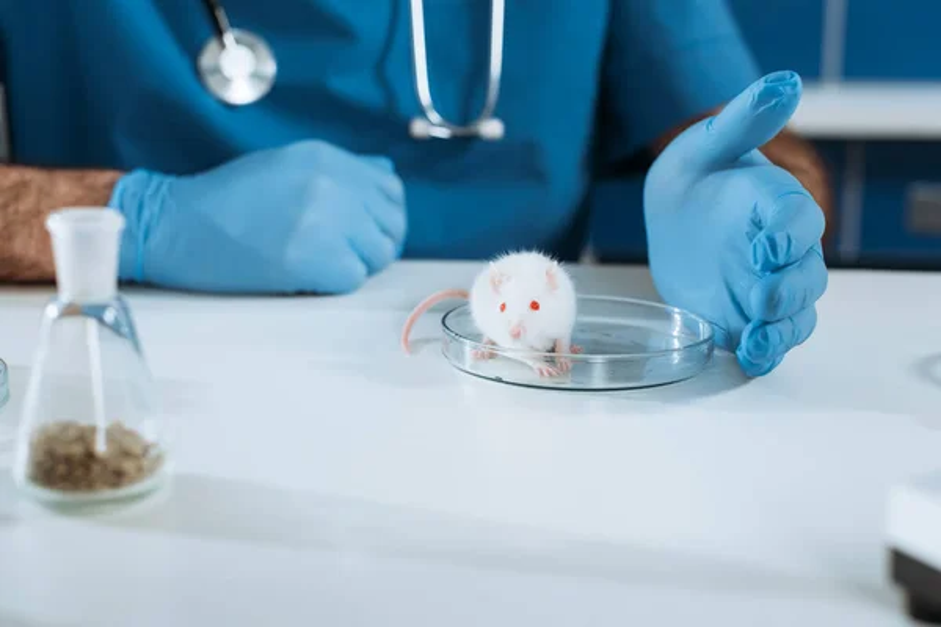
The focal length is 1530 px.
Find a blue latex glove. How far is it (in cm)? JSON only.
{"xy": [739, 229], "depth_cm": 59.5}
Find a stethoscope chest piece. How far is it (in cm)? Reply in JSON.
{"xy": [237, 68], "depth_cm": 81.5}
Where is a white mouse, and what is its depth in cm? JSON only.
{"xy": [518, 309], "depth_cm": 57.2}
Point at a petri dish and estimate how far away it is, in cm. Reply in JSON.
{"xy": [601, 344], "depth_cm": 60.7}
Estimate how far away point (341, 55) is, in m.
0.84
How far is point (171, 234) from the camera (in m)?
0.72
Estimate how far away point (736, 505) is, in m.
0.46
